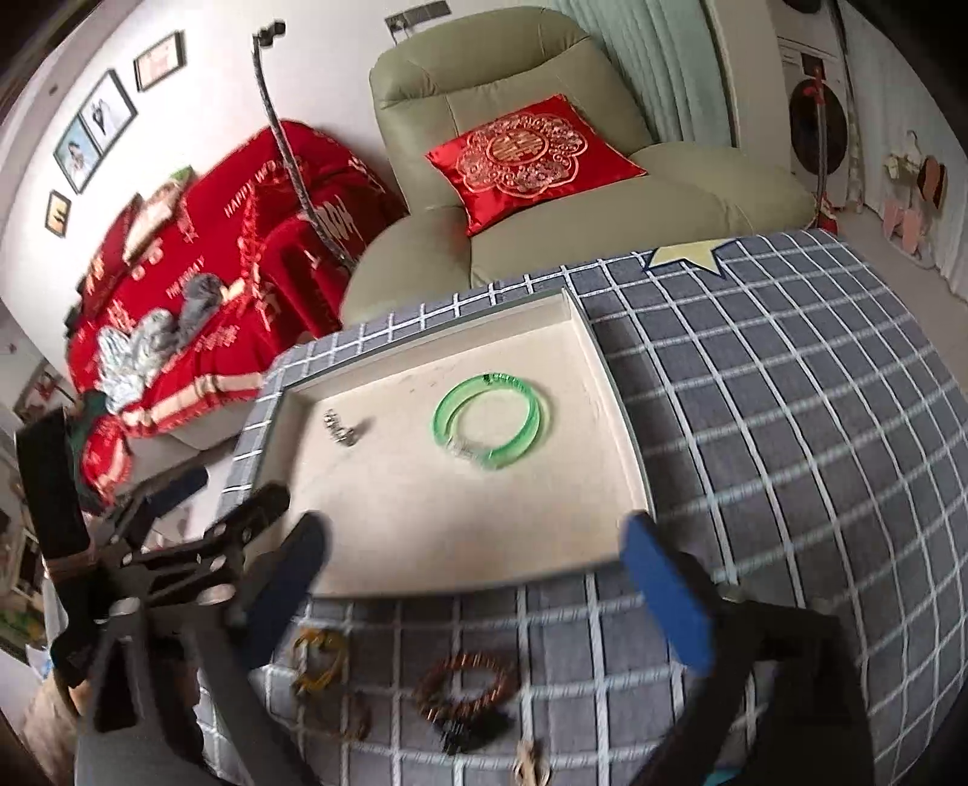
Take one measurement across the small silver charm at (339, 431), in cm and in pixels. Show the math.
Actual size ≈ 3.5 cm
Edge pixels: (323, 415), (353, 444)
Size in pixels = sqrt((353 - 323)^2 + (444 - 415)^2) = 42 px
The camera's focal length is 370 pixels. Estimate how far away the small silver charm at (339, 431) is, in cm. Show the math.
Depth = focal length * actual size / size in pixels = 370 * 3.5 / 42 = 30.8 cm
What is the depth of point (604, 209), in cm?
57.2
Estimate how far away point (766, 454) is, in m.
0.177
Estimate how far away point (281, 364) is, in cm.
44.6
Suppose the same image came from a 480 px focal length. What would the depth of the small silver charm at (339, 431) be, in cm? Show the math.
Depth = focal length * actual size / size in pixels = 480 * 3.5 / 42 = 40.0 cm
